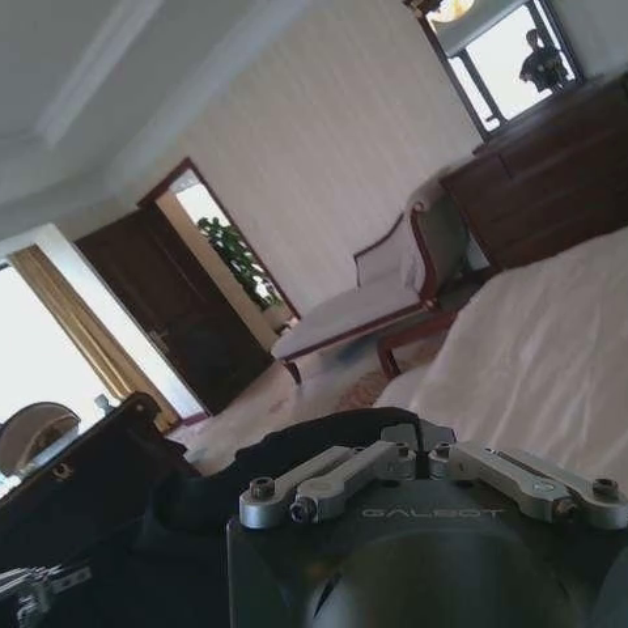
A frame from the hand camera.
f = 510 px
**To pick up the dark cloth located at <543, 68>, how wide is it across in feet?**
0.8 ft

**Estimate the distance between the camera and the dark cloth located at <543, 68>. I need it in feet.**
9.9 ft

